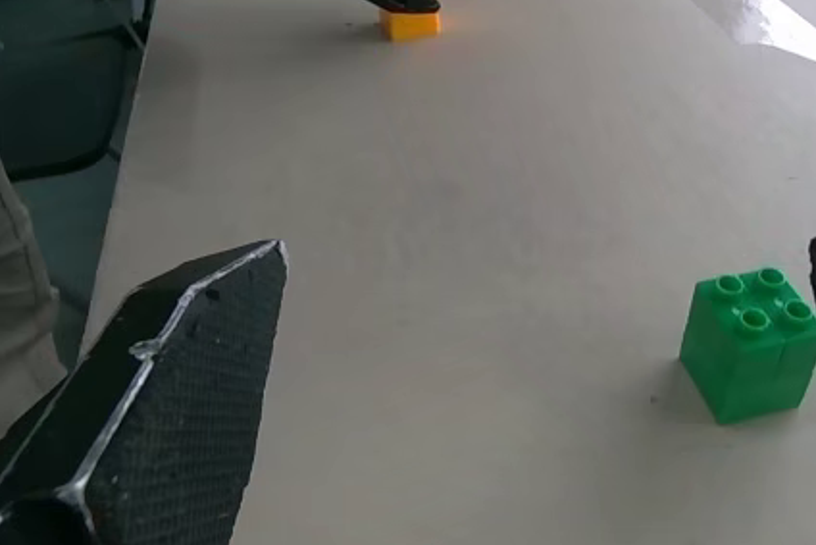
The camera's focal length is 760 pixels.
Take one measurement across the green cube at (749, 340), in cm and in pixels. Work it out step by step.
Physical span ≈ 4.7 cm
Edges: (732, 274), (768, 414)
Span in pixels = √((768 − 732)² + (414 − 274)²) = 145 px
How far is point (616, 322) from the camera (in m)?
0.28
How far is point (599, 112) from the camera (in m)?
0.39
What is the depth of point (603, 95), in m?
0.40
